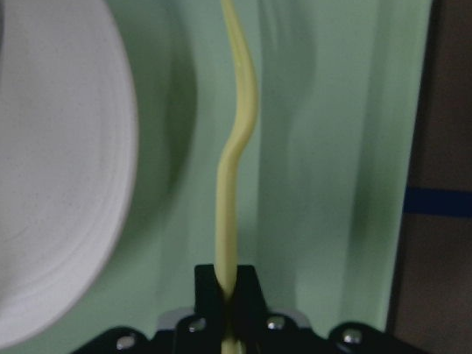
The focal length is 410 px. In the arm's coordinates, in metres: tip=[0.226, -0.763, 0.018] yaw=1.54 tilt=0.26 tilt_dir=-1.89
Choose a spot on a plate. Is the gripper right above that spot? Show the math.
Plate: pixel (55, 104)
Where the gripper would land: (228, 283)
Error right in the picture ≈ -0.073 m
Error up in the picture ≈ 0.076 m
Picture right, in the arm's axes = (cos(yaw), sin(yaw)) = (cos(1.54), sin(1.54)) = (0.031, 1.000)
Picture up, in the arm's axes = (-sin(yaw), cos(yaw)) = (-1.000, 0.031)
Move = error right · picture right + error up · picture up = -0.073 · (0.031, 1.000) + 0.076 · (-1.000, 0.031) = (-0.078, -0.071) m
Target = tip + move = (0.226, -0.763) + (-0.078, -0.071) = (0.148, -0.834) m
Length of the move = √((-0.078)² + (-0.071)²) = 0.105 m
Lined up (within 0.02 m)? 0.105 ≥ 0.02, so no
